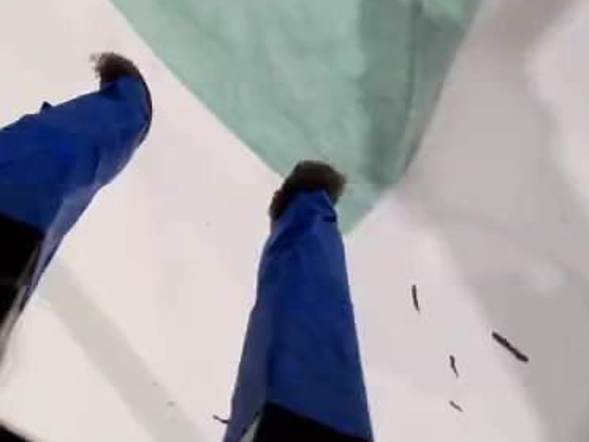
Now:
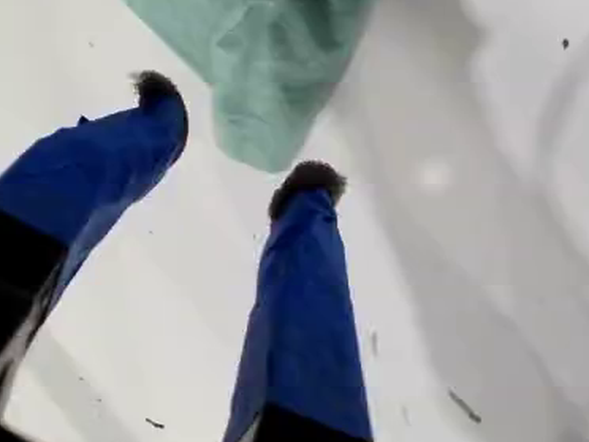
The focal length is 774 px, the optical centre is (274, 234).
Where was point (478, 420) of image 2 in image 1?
[525, 359]
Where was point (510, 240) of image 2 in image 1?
[529, 156]
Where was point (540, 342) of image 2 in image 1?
[574, 257]
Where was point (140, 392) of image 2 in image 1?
[207, 390]
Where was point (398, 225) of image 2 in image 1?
[424, 165]
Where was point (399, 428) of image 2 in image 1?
[452, 380]
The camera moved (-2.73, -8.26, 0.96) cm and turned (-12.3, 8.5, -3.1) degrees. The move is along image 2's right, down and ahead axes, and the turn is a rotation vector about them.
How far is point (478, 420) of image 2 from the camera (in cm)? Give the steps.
In image 1: (525, 359)
Lens distortion: small
Corrected for the turn = (525, 359) rotated by (12.3, -8.5, 3.1) degrees = (398, 200)
Parallax in y = 200 - 420 = -220 px
Pixels from centre = 200 - 234 = -34 px
Depth = (focal length · move down - pixels from centre · move ahead) / parallax = (774 · (-8.26) - (-34) · 0.96) / (-220) = (-6393.24 - (-32.64)) / (-220) = -6360.6 / (-220) = 28.9 cm
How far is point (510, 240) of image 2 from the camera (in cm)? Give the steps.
In image 1: (529, 156)
Lens distortion: small
Corrected for the turn = (529, 156) rotated by (12.3, -8.5, 3.1) degrees = (423, -1)
Parallax in y = -1 - 240 = -241 px
Pixels from centre = -1 - 234 = -235 px
Depth = (focal length · move down - pixels from centre · move ahead) / parallax = (774 · (-8.26) - (-235) · 0.96) / (-241) = (-6393.24 - (-225.6)) / (-241) = -6167.64 / (-241) = 25.6 cm
